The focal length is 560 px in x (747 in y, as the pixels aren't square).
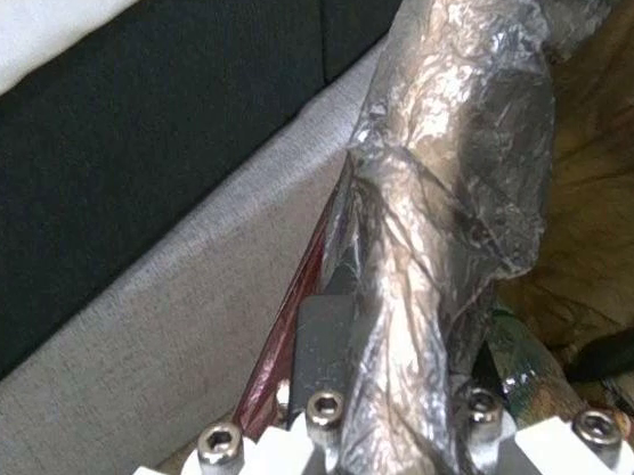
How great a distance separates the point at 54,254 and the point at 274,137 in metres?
0.18

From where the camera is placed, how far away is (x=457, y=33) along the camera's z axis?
0.384 ft

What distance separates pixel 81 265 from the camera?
14.02 inches

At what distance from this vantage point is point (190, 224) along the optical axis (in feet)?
1.36

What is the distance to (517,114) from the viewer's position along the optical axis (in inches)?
4.72

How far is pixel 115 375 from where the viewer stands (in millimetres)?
422

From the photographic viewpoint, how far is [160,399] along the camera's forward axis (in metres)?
0.47

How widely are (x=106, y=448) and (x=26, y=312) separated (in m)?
0.15

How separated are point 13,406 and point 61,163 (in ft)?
0.48

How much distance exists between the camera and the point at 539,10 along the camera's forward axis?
0.12m

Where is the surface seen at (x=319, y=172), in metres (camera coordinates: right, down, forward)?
(0.003, -0.040, 0.462)

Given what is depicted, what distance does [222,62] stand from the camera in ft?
1.23

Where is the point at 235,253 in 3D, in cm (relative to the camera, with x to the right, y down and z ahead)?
(-6.4, 0.9, 43.8)

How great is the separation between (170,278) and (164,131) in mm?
88

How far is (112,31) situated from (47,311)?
14.0 cm

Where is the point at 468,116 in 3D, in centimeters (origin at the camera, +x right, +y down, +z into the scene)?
(3.1, -1.9, 11.4)

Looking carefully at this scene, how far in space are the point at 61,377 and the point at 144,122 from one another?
0.500 feet

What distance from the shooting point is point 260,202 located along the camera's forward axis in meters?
0.44
